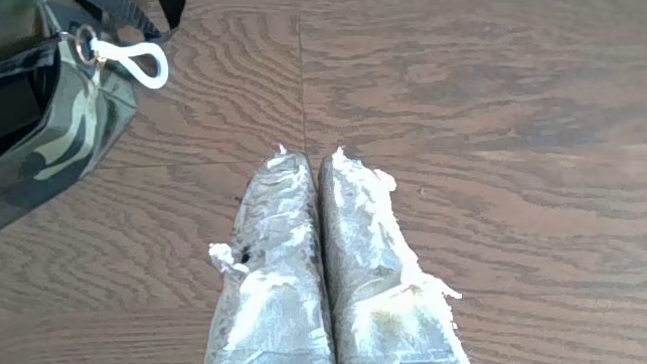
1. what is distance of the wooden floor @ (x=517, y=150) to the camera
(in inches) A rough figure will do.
Maybe 23 in.
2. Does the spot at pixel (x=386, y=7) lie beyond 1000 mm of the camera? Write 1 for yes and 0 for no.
0
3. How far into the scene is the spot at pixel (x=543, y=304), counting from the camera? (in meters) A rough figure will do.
0.58 m or so.
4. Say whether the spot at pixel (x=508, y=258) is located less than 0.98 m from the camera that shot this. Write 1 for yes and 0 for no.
1
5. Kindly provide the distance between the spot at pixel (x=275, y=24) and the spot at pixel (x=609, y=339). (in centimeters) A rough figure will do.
approx 40 cm
